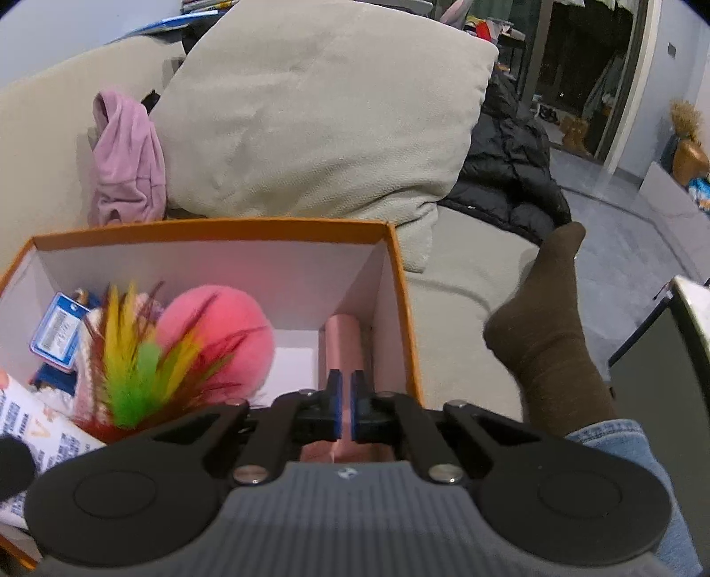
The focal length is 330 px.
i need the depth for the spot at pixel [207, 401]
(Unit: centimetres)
Approximately 15.1 centimetres
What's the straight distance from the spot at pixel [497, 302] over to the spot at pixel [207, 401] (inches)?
Approximately 11.2 inches
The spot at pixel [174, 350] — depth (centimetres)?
Approximately 14.8 centimetres
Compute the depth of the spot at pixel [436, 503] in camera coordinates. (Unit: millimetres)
Approximately 47 millimetres
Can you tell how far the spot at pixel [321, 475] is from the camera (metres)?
Approximately 0.055 metres
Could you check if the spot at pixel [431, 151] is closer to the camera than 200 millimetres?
No
